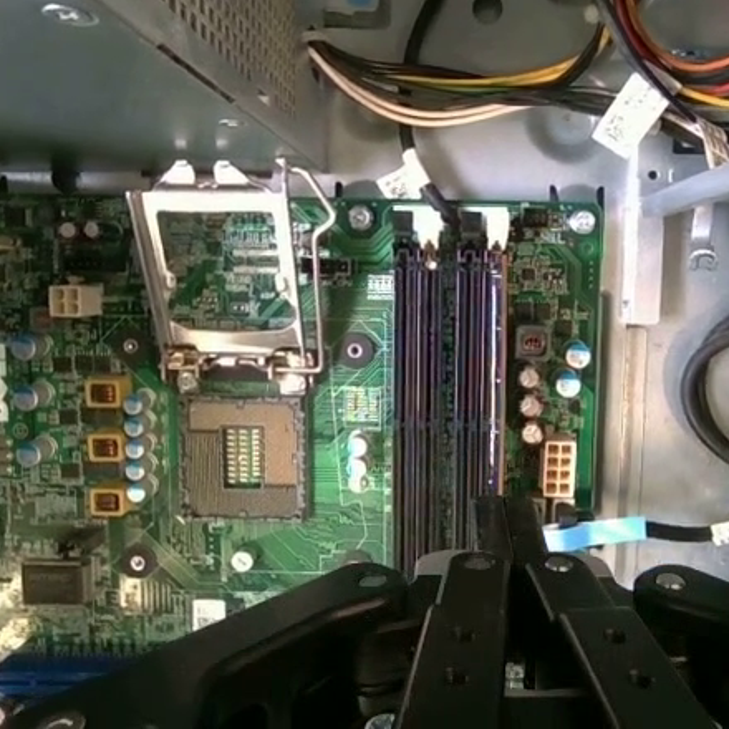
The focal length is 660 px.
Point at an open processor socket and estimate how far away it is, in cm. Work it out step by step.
Position in the image: (244, 456)
Opposite edges: (184, 457), (303, 460)
Apparent size = sqrt((303 - 184)^2 + (460 - 457)^2) = 119 px
Real size: about 4.0 cm
Depth = focal length * real size / apparent size = 660 * 4.0 / 119 = 22.2 cm
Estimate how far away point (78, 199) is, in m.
0.212
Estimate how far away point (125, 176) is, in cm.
22.1
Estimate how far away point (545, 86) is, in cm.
20.9
